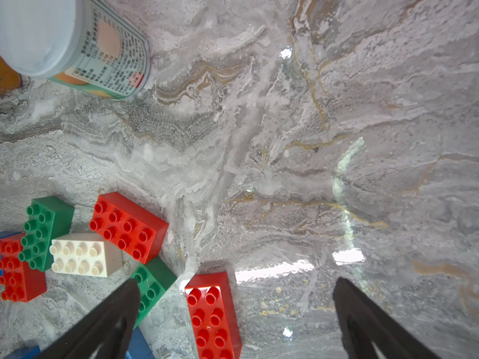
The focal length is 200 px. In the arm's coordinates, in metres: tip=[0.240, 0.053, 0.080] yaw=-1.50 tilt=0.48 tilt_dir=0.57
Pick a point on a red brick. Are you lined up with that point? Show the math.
Red brick: at (213, 314)
Where the gripper would land: (257, 238)
Gap right in the picture ≈ -0.030 m
Gap up in the picture ≈ -0.051 m
Picture right, in the arm's axes = (cos(yaw), sin(yaw)) = (cos(-1.50), sin(-1.50)) = (0.071, -0.997)
Picture up, in the arm's axes = (-sin(yaw), cos(yaw)) = (0.997, 0.071)
Move = gap right × picture right + gap up × picture up = -0.030 × (0.071, -0.997) + (-0.051) × (0.997, 0.071) = (-0.053, 0.026) m
New position = tip + move = (0.240, 0.053) + (-0.053, 0.026) = (0.187, 0.079) m
Length of the move = √((-0.053)² + 0.026²) = 0.059 m
Lined up (within 0.02 m)? 0.059 ≥ 0.02, so no
